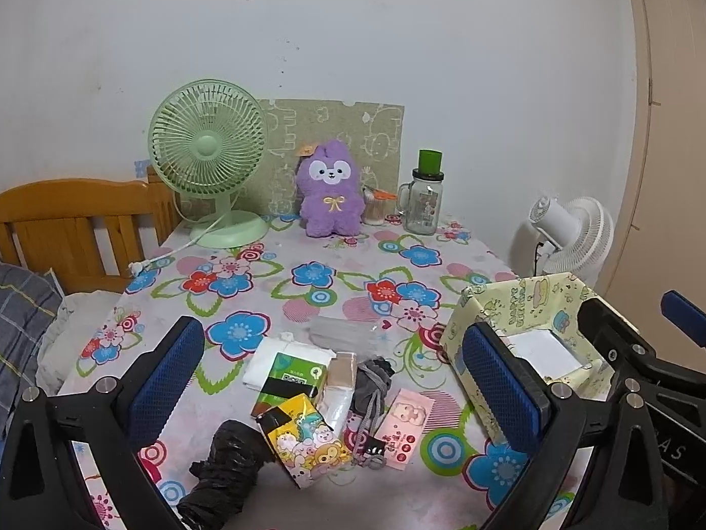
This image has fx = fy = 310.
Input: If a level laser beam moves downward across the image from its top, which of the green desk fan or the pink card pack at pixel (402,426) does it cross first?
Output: The green desk fan.
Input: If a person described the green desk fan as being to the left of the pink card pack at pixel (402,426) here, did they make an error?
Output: No.
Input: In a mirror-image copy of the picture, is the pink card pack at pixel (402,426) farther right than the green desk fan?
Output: No.
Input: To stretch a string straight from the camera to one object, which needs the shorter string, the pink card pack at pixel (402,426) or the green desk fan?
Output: The pink card pack.
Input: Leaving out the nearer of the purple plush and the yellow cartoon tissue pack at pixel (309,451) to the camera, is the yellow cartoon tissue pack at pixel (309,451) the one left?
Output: No.
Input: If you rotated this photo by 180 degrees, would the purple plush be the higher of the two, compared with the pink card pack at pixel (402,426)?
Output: No.
